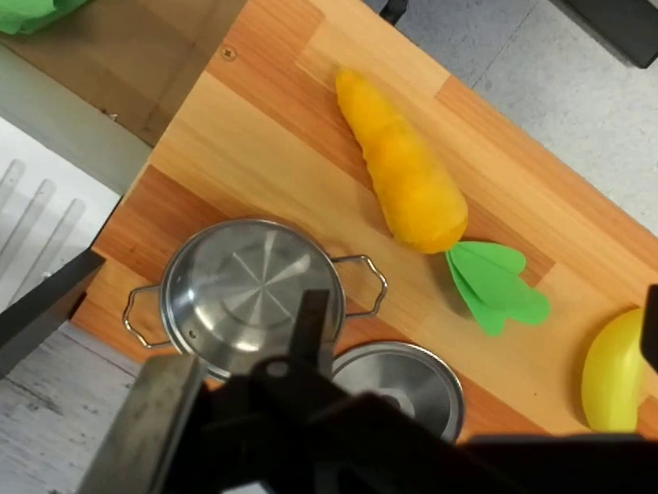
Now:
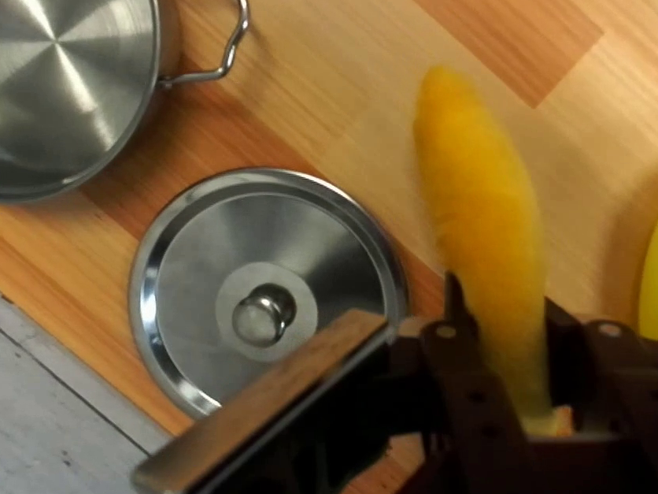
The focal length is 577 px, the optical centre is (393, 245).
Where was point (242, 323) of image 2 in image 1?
hidden
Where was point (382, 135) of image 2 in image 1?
[442, 316]
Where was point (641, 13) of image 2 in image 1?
[575, 252]
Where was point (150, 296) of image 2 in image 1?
hidden
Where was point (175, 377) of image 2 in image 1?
hidden
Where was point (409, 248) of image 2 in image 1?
[459, 370]
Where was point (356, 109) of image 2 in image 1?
[427, 305]
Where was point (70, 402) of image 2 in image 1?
hidden
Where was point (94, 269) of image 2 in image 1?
hidden
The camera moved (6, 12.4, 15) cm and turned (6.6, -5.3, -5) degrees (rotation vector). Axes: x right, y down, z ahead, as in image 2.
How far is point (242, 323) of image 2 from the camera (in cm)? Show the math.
Match in image 1: hidden, so can't triangulate
Depth by eye ≈ 19.4 cm
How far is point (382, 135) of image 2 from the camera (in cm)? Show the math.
Match in image 1: (442, 316)
Lens distortion: small
Corrected for the turn = (442, 316) rotated by (-6.6, 5.3, 5) degrees = (488, 393)
Disparity in y = 393 - 135 = 258 px
Pixels from centre = 393 - 245 = 148 px
Depth = (focal length · move down - pixels from centre · move ahead) / disparity = (577 · 12.4 - 148 · 15) / 258 = (7154.8 - 2220) / 258 = 4934.8 / 258 = 19.1 cm
